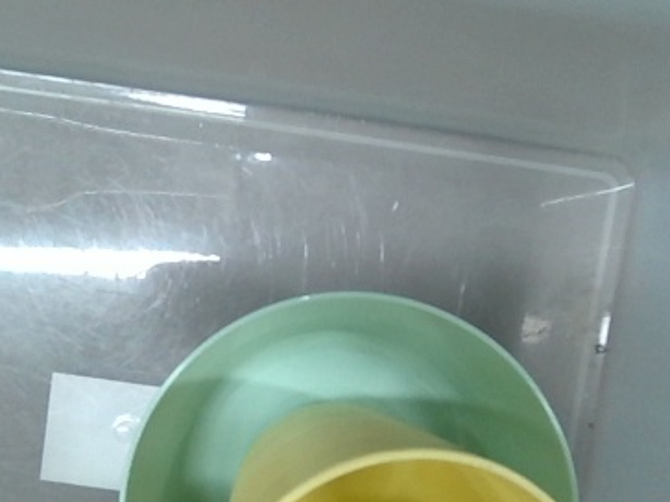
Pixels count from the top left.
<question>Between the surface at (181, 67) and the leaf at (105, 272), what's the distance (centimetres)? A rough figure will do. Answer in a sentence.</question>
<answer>I can't see the leaf here.</answer>
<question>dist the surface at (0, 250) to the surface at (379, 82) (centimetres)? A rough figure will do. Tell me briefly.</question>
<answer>roughly 13 cm</answer>
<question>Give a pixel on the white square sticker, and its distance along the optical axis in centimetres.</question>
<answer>(85, 432), 22 cm</answer>
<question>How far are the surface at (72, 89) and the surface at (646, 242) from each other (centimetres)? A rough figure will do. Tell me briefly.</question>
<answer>Around 19 cm, point to point.</answer>
